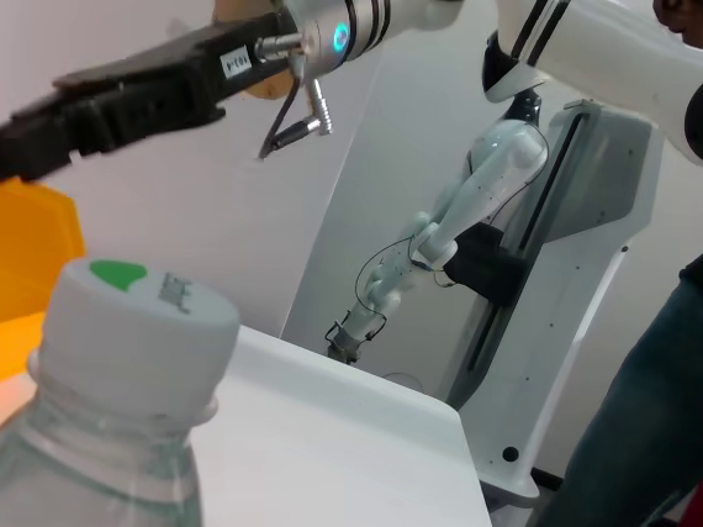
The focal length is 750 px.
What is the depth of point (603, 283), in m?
1.980
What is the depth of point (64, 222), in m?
0.481
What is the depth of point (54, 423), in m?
0.125
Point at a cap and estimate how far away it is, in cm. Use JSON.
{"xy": [139, 323], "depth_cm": 11.9}
